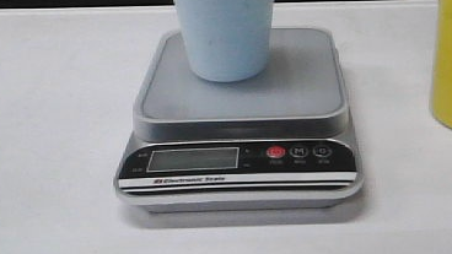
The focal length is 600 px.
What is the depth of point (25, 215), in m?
0.36
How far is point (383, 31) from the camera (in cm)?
59.8
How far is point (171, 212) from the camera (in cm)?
35.5
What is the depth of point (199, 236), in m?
0.34
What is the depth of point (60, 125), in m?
0.45
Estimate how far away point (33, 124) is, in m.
0.45
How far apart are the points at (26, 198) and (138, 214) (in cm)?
7.5
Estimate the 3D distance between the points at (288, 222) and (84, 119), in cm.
19.5
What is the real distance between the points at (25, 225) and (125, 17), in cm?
32.7
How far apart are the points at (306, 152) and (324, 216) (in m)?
0.04
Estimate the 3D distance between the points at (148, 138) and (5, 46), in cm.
27.7
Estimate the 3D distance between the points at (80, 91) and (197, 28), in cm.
15.5
